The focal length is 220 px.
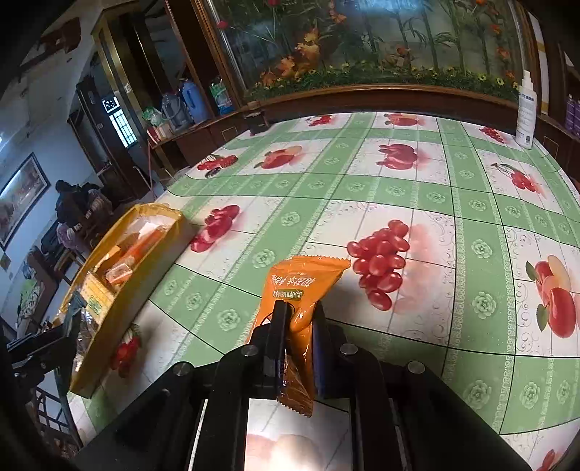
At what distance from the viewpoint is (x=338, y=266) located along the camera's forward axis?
0.124 metres

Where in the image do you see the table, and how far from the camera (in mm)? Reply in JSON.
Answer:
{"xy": [416, 188], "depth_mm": 227}

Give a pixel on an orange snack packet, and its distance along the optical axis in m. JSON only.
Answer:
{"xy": [300, 290], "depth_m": 0.118}

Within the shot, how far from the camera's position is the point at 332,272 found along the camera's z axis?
120 millimetres

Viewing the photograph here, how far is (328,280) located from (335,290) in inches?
2.34

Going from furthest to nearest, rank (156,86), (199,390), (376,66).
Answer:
(156,86) → (376,66) → (199,390)

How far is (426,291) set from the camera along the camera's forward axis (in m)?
0.146

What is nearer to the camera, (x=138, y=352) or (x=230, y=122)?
(x=138, y=352)

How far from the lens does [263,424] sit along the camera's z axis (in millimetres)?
114

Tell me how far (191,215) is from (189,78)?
1679 millimetres

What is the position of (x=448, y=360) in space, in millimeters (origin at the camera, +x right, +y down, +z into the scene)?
(101, 73, 109)

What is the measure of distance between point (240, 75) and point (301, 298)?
1.566 meters

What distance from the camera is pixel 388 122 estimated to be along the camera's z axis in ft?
1.254

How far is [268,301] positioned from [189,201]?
12.74 inches

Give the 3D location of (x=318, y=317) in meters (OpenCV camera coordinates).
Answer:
(0.011, 0.032, 0.100)

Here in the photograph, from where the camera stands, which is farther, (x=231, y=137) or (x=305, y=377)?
(x=231, y=137)

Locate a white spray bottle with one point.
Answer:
(527, 108)

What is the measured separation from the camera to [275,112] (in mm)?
1164

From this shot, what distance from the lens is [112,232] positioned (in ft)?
0.994

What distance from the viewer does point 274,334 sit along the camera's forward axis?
8.6cm

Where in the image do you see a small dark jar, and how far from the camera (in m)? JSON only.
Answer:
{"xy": [255, 121], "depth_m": 0.525}
